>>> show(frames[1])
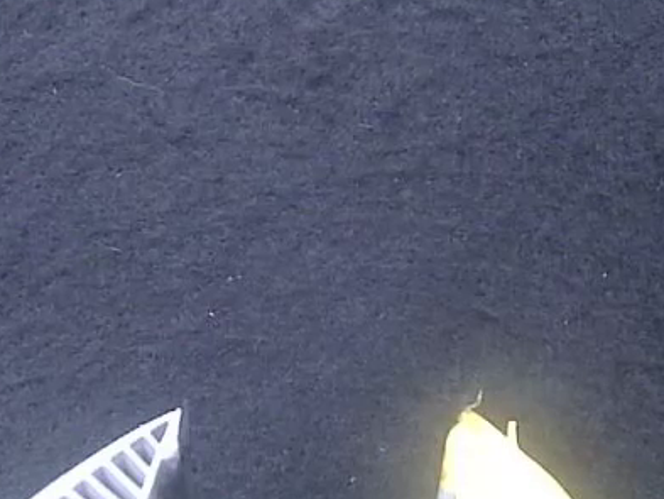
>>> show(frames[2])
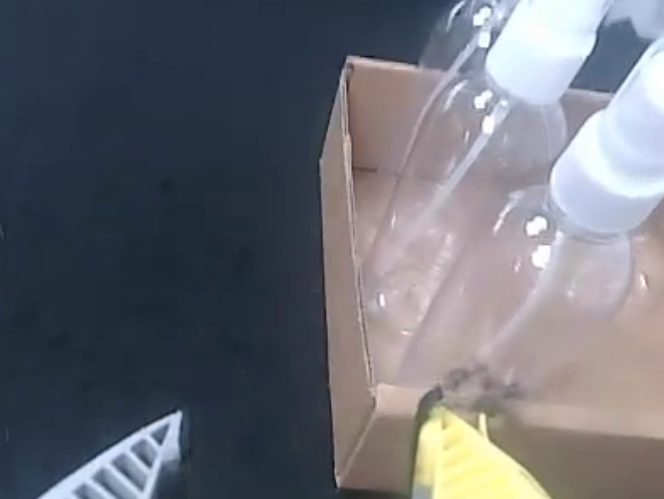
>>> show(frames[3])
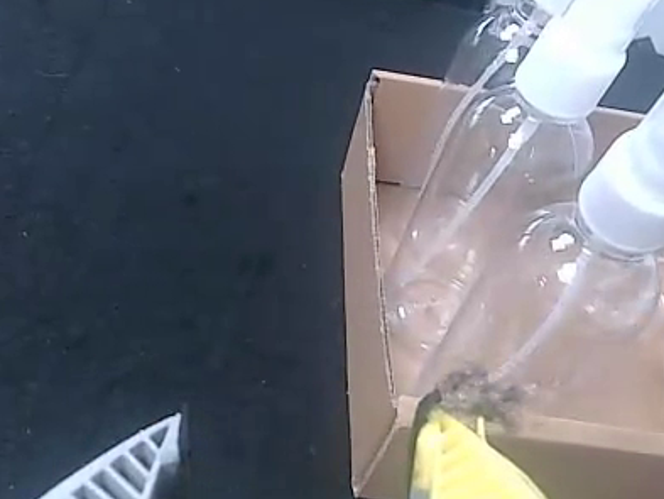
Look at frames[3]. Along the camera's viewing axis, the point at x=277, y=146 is 34 centimetres out.
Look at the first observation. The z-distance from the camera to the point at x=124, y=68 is 20 centimetres.
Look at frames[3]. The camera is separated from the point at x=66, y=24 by 36 centimetres.
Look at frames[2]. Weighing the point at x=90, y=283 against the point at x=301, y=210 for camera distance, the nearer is the point at x=90, y=283.
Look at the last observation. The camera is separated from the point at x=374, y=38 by 41 centimetres.
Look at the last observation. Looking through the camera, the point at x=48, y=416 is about 23 centimetres away.
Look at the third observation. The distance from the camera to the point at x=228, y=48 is 38 centimetres.
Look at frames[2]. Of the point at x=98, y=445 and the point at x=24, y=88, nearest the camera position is the point at x=98, y=445.
